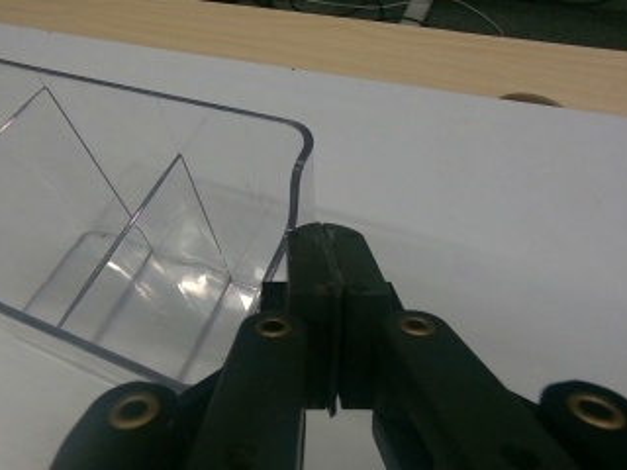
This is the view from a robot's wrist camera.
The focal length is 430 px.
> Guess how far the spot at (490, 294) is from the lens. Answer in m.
The camera is separated from the spot at (490, 294) by 0.182 m.
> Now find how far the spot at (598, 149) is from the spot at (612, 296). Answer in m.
The straight-line distance between the spot at (612, 296) and the spot at (598, 149) is 0.085 m.
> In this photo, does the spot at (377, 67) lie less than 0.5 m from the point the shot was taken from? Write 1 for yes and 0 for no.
1
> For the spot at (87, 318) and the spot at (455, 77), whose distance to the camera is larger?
Comparing the spot at (455, 77) and the spot at (87, 318), the more distant object is the spot at (455, 77).
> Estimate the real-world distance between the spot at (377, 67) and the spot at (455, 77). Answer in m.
The straight-line distance between the spot at (377, 67) and the spot at (455, 77) is 0.053 m.
